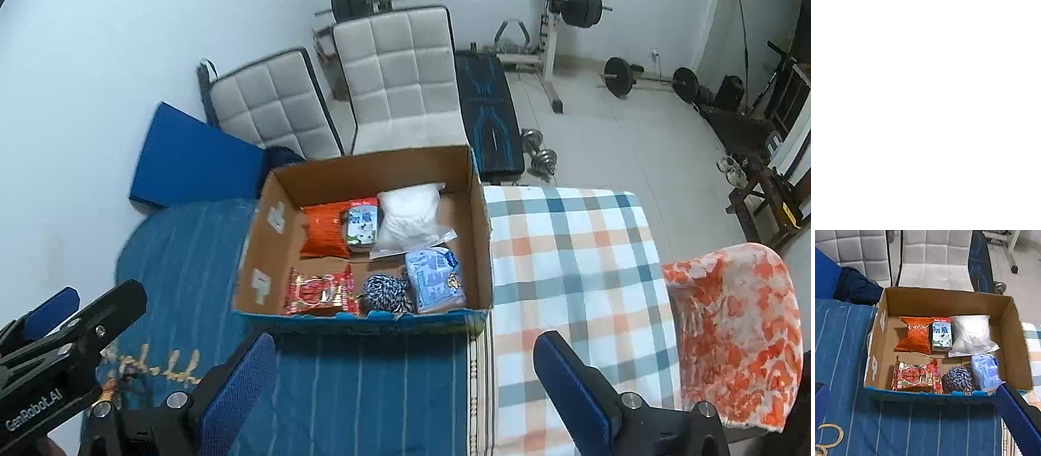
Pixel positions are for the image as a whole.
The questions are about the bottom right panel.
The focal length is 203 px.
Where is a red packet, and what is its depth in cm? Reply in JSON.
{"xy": [916, 375], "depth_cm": 42.6}
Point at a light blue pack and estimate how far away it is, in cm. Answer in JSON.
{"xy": [985, 370], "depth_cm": 42.2}
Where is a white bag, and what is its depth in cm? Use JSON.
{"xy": [971, 332], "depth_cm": 46.1}
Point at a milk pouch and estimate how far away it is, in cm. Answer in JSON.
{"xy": [940, 336], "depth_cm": 49.0}
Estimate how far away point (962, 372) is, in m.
0.418
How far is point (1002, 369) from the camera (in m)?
0.467
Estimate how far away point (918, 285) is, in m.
1.043
